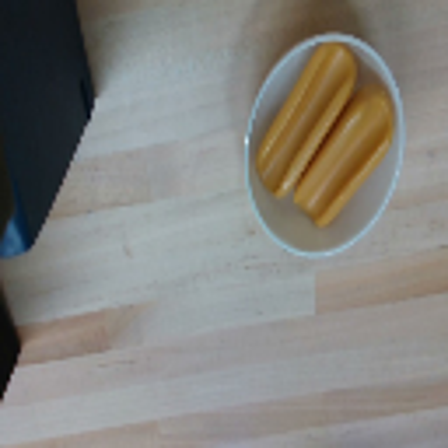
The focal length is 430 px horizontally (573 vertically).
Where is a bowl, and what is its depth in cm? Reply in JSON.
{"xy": [285, 222], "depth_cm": 30.6}
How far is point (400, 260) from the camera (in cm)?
36.0
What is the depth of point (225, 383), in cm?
40.2
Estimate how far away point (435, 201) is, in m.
0.343
